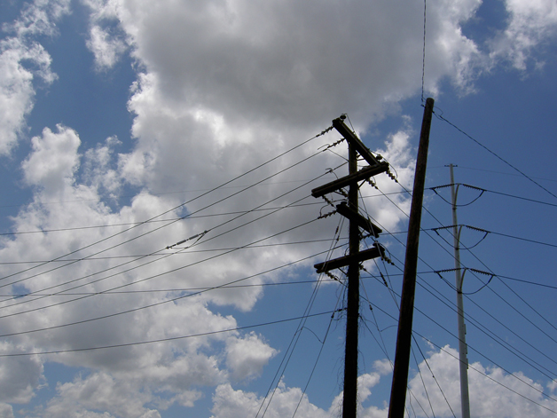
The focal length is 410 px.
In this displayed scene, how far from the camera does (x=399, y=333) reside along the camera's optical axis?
7773 millimetres

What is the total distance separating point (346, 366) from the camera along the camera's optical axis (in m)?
10.5

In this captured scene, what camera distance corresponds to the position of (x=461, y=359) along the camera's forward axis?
17062 millimetres

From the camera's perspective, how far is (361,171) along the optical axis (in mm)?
12336

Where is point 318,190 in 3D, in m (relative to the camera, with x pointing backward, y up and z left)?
(-12.84, 0.58, -1.26)

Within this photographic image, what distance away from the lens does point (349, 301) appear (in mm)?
11242

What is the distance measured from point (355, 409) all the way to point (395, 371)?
10.3 ft

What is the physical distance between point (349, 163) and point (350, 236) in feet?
7.90

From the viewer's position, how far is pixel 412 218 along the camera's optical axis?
28.2 ft

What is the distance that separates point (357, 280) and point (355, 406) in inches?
126

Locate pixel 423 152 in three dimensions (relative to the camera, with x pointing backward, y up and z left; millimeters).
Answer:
(-9289, 1285, -3284)

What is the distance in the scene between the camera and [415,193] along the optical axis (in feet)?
29.0

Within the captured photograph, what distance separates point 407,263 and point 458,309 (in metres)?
12.2

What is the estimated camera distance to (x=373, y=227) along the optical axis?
12414mm

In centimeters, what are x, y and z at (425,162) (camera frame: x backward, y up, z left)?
(-915, 103, -327)

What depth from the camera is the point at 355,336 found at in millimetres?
10758
